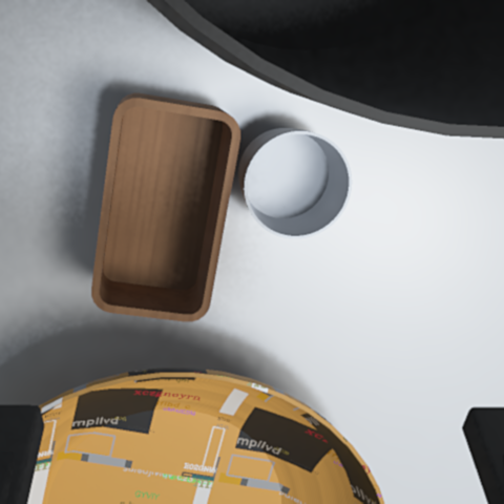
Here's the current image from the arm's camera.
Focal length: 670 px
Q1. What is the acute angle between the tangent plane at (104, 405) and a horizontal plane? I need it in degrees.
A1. 37

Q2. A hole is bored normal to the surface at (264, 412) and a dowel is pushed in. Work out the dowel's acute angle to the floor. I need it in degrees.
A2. 51

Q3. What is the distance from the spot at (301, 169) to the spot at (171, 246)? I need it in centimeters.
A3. 6.6

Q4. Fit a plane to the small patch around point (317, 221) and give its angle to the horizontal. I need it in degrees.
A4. 87

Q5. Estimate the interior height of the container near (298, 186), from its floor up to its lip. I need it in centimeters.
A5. 2.5

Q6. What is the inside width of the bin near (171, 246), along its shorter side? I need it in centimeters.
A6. 4.2

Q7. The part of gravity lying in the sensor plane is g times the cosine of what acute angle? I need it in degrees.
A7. 71

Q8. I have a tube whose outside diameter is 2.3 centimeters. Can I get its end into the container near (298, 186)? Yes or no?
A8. yes

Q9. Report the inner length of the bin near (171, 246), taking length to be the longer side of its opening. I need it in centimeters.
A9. 8.0

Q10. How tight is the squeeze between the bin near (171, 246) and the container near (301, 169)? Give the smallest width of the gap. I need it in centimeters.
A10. 0.5

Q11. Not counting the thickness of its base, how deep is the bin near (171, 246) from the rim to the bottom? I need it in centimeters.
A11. 3.0

